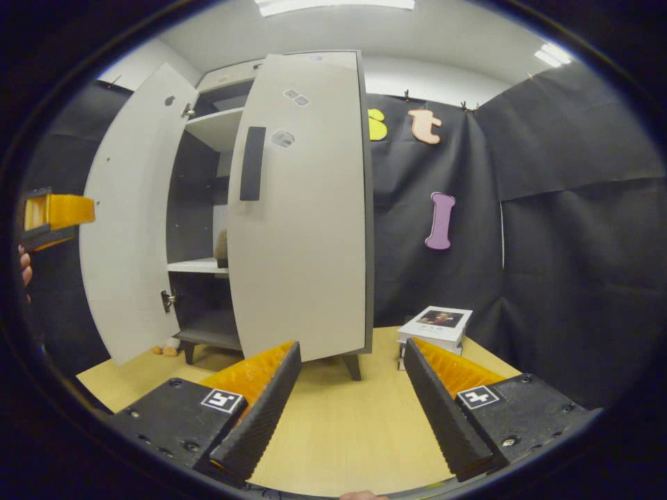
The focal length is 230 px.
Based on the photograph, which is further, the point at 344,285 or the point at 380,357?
the point at 380,357

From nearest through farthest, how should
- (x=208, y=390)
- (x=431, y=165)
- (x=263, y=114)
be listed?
(x=208, y=390) → (x=263, y=114) → (x=431, y=165)

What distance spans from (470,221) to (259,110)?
98.2 centimetres

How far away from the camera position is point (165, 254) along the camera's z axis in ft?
1.440

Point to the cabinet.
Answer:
(228, 74)

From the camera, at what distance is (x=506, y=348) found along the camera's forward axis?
78.5 cm

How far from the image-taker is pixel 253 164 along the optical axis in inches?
12.59

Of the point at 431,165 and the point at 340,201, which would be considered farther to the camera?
the point at 431,165

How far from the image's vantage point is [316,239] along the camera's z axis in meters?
0.392

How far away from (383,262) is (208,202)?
2.465ft

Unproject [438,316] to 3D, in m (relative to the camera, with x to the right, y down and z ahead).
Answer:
(0.356, 0.257, 0.667)

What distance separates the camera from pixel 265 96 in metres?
0.331

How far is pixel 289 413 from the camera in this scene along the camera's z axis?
31.1 centimetres

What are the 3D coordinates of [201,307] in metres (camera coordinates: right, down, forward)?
(-0.414, 0.197, 0.581)

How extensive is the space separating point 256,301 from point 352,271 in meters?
0.188

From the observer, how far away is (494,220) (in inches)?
34.45

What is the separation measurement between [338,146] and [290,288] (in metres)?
0.320

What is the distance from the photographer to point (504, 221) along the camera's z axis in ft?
2.784
